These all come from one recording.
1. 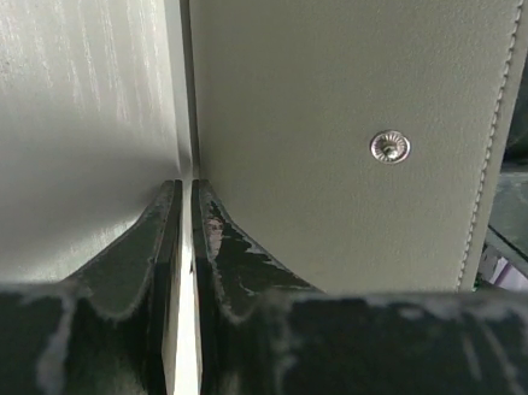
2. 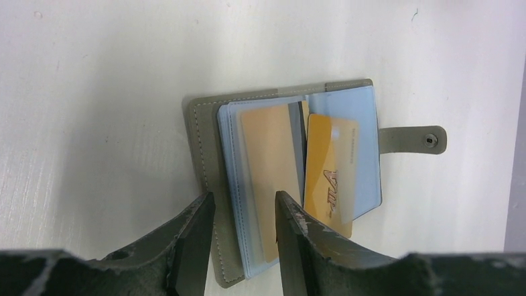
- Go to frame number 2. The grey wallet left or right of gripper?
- Right
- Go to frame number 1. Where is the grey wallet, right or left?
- Right
